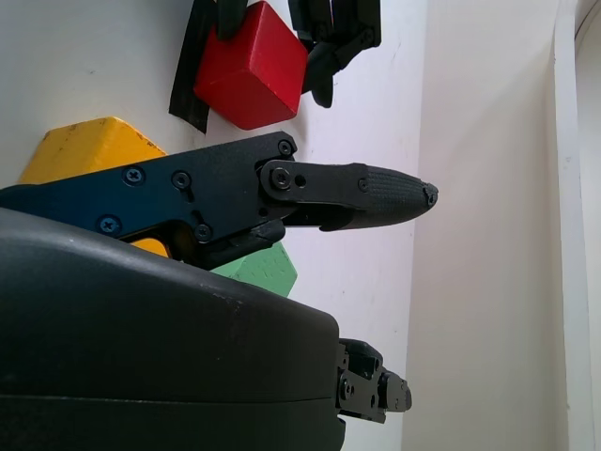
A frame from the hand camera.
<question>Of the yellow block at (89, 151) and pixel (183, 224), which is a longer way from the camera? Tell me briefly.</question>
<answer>Farther: the yellow block at (89, 151)</answer>
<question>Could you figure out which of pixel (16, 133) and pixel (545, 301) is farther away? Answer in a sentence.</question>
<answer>That's pixel (545, 301).</answer>
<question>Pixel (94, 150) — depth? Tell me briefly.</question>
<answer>Close to 0.118 m.</answer>
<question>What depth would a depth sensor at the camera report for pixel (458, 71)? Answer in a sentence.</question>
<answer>The depth is 0.893 m.</answer>
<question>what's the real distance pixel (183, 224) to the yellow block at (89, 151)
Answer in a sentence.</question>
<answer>It's about 0.063 m.</answer>
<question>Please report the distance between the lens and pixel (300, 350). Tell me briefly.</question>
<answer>About 0.082 m from the camera.</answer>
